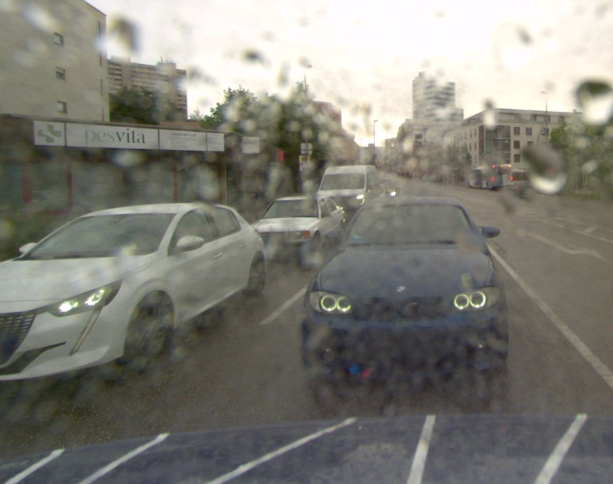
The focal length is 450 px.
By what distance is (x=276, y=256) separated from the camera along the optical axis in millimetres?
9919

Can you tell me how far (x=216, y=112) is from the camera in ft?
150

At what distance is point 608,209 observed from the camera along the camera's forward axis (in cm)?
1897

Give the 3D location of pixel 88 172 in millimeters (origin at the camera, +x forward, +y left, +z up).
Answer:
(20061, 7867, 2807)

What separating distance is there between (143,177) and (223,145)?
11.1 ft

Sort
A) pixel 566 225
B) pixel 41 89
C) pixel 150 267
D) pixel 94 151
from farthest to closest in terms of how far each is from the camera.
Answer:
pixel 41 89 > pixel 94 151 > pixel 566 225 > pixel 150 267

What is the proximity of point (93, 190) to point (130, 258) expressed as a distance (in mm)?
15127

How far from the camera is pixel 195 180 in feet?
79.6

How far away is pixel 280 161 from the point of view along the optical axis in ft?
121

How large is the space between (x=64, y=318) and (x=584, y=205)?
25.2 meters

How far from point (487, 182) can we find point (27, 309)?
56.1m

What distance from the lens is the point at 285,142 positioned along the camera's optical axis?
1758 inches

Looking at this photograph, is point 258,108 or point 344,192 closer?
point 344,192

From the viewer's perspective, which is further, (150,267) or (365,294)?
(150,267)

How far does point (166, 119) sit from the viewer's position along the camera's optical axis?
6613 cm

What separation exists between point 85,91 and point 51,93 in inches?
185

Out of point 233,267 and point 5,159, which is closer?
point 233,267

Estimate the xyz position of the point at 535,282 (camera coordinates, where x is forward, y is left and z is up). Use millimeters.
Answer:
(6817, -3795, -719)

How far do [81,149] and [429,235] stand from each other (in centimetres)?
1577

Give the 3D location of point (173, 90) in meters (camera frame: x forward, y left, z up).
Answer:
(80.57, 20.54, 25.26)

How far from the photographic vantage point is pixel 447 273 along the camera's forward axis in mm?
3857

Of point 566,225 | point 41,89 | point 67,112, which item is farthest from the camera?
point 67,112

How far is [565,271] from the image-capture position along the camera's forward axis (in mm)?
7351
